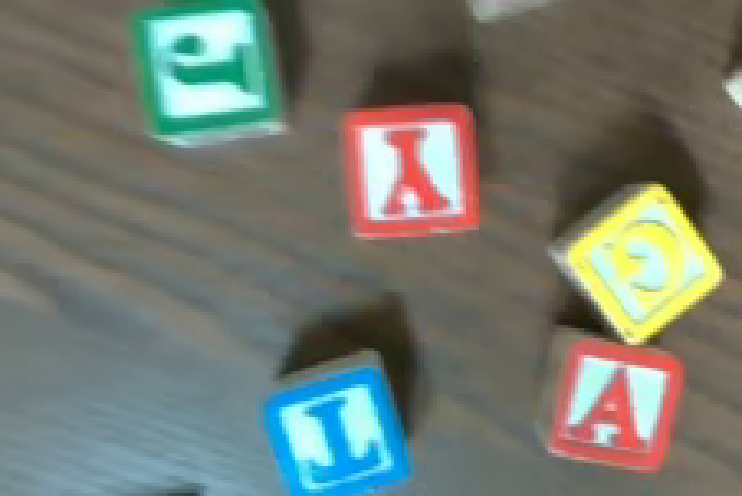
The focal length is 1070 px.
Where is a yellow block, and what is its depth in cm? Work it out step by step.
Location: (645, 267)
Endpoints: (604, 213), (679, 313)
Apparent span = √((679 − 604)² + (313 − 213)²) = 125 px
True span ≈ 3.1 cm
Depth = focal length × true span / apparent span = 1070 × 3.1 / 125 = 26.5 cm
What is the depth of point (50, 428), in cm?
28.6
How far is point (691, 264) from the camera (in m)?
0.267
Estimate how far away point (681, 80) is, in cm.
29.0
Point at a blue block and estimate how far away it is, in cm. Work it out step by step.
Location: (329, 418)
Endpoints: (278, 456), (397, 418)
Apparent span = √((397 − 278)² + (456 − 418)²) = 125 px
True span ≈ 3.1 cm
Depth = focal length × true span / apparent span = 1070 × 3.1 / 125 = 26.5 cm
